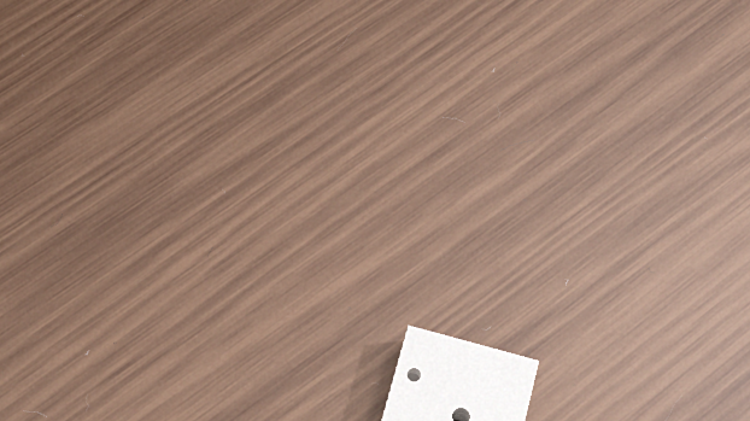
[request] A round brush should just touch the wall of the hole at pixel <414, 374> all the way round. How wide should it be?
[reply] 7 mm
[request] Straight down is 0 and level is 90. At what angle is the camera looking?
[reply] 23°
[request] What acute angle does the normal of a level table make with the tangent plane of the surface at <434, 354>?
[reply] 90°
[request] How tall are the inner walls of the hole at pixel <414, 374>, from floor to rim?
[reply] 10 mm
